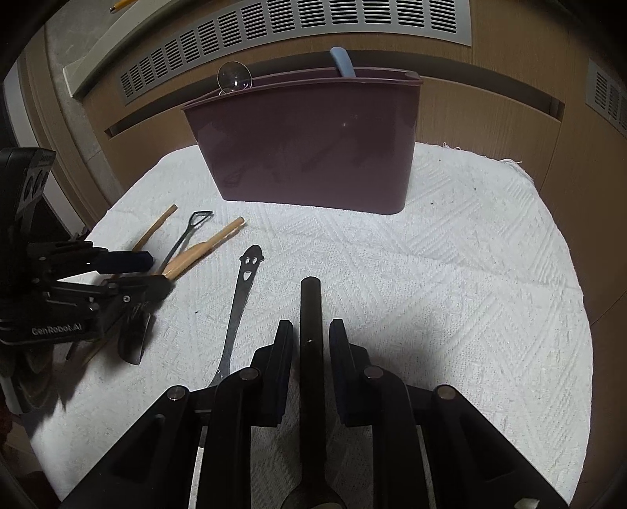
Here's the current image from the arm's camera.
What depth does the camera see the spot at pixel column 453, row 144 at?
0.245 m

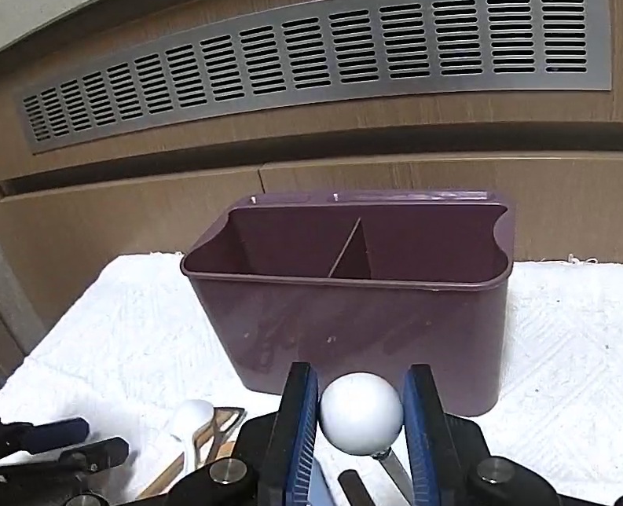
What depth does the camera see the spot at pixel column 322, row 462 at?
0.267 m

